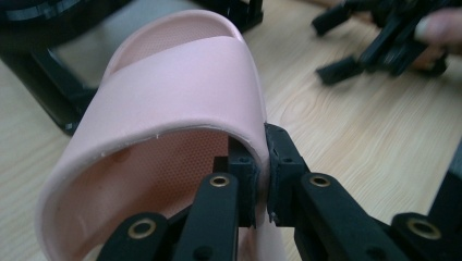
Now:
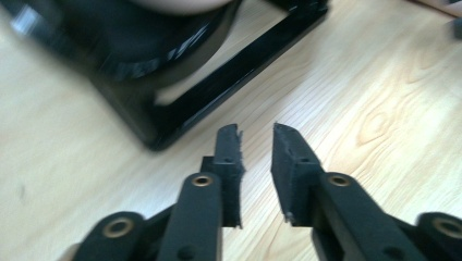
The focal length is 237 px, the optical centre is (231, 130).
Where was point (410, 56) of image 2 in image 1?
[335, 52]
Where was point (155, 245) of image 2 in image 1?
on the gripper
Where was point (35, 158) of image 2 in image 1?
out of view
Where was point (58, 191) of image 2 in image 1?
out of view
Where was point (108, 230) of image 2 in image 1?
on the gripper
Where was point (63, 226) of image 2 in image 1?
out of view
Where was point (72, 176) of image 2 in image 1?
out of view
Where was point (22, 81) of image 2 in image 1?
out of view
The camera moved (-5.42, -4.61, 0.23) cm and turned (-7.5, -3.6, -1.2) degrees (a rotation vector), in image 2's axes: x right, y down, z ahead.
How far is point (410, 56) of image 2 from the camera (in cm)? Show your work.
Same point in image 1: (335, 52)
Lens distortion: small
With the camera's turn undone = (335, 52) rotated by (7.5, 3.6, 1.2) degrees = (362, 15)
Parallax in x = 362 - 410 = -48 px
Pixels from centre = 362 - 231 = 131 px
Depth = (focal length × move right - pixels from centre × move ahead) / parallax = (237 × (-5.42) - 131 × 0.23) / (-48) = (-1284.54 - 30.13) / (-48) = -1314.67 / (-48) = 27.4 cm
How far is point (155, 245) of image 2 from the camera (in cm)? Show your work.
Same point in image 1: it moves with the camera, so can't triangulate
Estimated depth ≈ 6.3 cm
